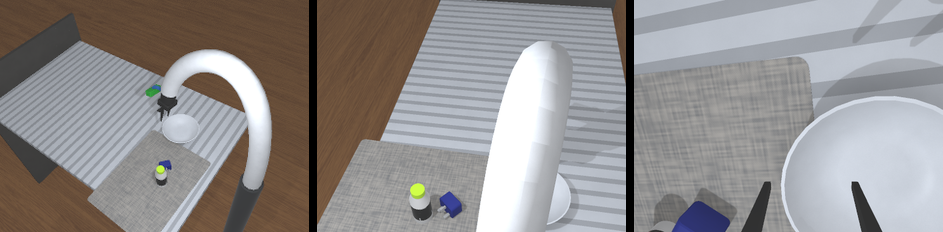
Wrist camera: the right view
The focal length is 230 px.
What's the camera's distance to the spot at (716, 26)? Answer in mm. Number only.
Answer: 213
How far apart are the spot at (859, 21) and the plug at (699, 230) in real space, point to point? Answer in mm. Number only.
Answer: 247
What depth does the camera see the plug at (699, 230) at? Answer in mm. Number only.
Answer: 236
Say the depth of the bowl at (897, 177). Answer in mm. Number only.
Answer: 208
